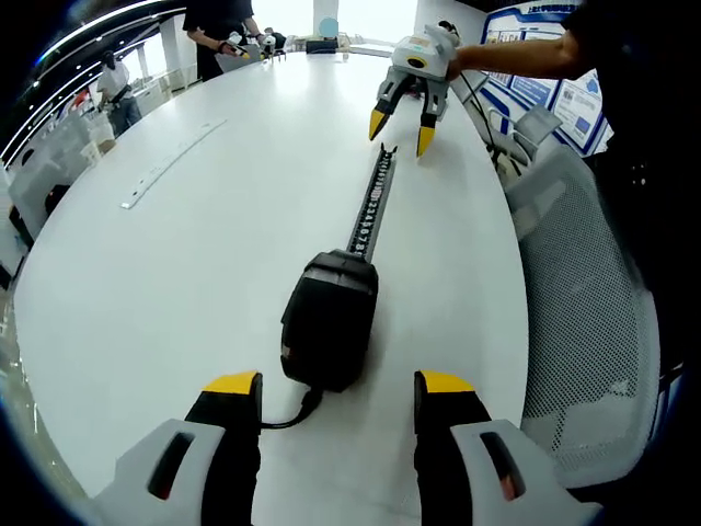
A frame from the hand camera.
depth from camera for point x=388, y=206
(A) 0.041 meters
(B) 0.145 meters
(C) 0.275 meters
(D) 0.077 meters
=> (C)
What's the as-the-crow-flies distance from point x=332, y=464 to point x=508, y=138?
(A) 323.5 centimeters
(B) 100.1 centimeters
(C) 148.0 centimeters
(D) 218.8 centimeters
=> (D)
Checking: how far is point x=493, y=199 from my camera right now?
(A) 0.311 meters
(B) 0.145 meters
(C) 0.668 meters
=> (A)
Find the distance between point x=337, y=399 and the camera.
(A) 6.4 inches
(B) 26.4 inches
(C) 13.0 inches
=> (A)
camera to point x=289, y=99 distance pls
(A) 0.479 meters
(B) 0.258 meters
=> (A)
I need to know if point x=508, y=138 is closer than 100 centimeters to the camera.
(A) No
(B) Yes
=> (A)
